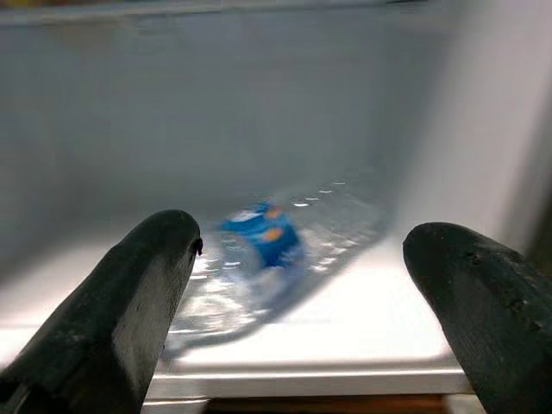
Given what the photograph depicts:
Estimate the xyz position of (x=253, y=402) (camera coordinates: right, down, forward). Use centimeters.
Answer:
(-1.2, 11.2, 19.2)

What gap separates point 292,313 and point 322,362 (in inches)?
1.27

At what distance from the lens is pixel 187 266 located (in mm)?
96

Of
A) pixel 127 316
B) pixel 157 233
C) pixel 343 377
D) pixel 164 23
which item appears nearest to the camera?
pixel 127 316

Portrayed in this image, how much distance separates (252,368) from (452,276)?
139 millimetres

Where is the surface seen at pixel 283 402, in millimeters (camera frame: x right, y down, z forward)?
(4, 111, 190)

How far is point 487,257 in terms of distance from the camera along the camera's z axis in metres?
0.071

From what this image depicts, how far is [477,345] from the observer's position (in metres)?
0.072

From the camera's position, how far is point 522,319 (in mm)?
60

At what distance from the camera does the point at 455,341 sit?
0.079 meters

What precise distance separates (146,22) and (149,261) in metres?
0.265

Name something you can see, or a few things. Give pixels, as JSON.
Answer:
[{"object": "water bottle", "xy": [276, 260]}]

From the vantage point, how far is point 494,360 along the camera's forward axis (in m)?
0.067

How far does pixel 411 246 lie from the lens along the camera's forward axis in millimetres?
98

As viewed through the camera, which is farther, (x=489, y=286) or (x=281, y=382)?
(x=281, y=382)

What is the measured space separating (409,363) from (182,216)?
0.147 meters

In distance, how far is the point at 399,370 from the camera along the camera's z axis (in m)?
0.176

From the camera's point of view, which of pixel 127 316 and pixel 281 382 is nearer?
pixel 127 316
